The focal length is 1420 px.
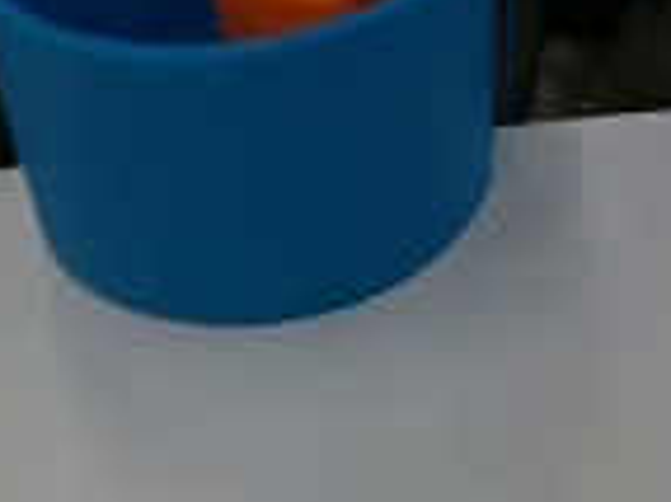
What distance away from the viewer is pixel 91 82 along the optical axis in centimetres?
40.2

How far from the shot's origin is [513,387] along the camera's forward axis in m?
0.421

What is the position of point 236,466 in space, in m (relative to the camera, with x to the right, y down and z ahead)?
(-0.029, 0.063, 0.410)

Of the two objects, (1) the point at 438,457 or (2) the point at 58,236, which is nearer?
(1) the point at 438,457

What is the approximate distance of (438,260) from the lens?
0.464 meters

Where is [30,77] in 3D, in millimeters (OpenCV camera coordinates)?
(-88, -50, 418)

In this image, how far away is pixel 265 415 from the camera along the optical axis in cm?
42.4

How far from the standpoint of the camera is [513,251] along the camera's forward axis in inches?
18.25

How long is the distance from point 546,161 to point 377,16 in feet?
0.393

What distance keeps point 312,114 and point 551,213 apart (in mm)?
107

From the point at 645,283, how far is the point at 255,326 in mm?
124

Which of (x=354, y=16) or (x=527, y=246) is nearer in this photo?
(x=354, y=16)

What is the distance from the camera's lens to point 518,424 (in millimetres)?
411

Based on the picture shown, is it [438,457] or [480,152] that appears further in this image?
[480,152]

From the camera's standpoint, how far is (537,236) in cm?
46.8

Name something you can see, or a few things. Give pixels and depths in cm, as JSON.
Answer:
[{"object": "blue bowl", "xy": [251, 143], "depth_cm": 40.8}]

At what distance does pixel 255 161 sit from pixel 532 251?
104 mm

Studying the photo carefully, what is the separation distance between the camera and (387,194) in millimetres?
435
